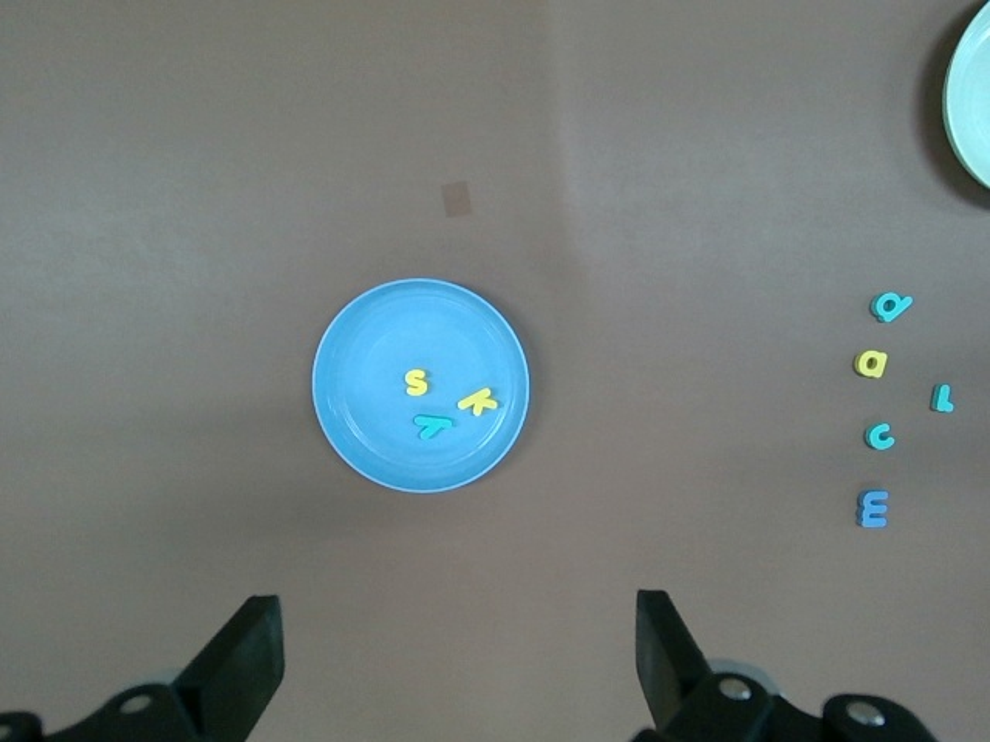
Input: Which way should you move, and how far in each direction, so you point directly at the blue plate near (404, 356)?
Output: 79 mm to the left; 47 mm up
